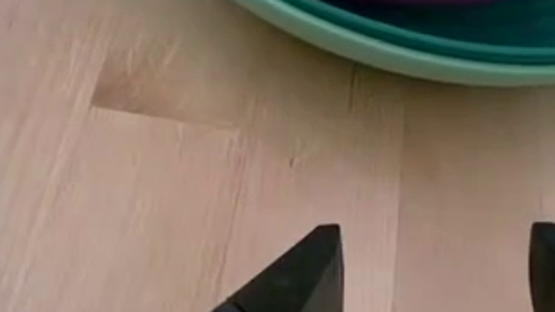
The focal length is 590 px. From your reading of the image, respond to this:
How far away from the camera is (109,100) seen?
183mm

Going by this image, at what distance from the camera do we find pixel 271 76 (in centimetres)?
19.0

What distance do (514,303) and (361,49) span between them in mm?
84

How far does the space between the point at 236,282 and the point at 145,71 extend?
0.072 metres

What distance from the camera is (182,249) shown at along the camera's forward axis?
0.163 metres

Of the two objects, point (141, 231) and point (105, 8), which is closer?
point (141, 231)

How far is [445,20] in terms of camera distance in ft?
0.573

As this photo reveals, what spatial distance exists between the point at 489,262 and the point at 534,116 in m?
0.057

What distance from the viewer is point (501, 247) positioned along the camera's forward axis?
0.545ft

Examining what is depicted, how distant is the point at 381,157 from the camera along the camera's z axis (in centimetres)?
17.9

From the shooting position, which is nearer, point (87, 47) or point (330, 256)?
point (330, 256)

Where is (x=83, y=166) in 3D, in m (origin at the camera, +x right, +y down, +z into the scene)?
(-0.052, 0.003, 0.172)

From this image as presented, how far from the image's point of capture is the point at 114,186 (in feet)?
0.559

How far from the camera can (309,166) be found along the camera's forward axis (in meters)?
0.176

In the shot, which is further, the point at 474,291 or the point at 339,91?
the point at 339,91

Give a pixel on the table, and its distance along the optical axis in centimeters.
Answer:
(420,311), 15.7 centimeters

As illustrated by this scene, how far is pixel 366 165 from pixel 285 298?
10.5 centimetres

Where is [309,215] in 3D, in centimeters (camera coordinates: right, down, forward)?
(1.0, 1.7, 16.9)
